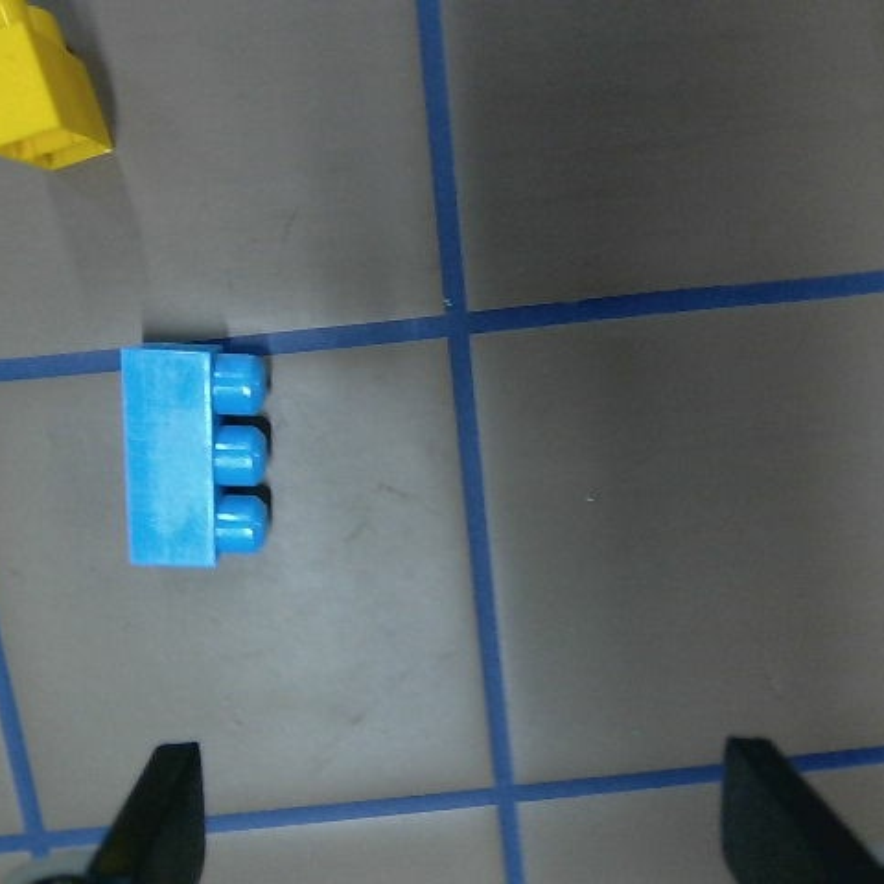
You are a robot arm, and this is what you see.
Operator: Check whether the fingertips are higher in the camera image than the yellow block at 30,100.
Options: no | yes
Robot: no
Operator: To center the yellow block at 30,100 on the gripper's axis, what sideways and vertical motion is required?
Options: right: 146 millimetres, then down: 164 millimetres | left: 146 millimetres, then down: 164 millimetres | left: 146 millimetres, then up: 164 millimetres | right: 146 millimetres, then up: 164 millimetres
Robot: left: 146 millimetres, then up: 164 millimetres
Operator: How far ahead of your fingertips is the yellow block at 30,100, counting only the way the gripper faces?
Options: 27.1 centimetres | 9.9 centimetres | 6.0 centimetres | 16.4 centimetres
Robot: 16.4 centimetres
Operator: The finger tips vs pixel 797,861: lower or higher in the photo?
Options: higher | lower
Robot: higher
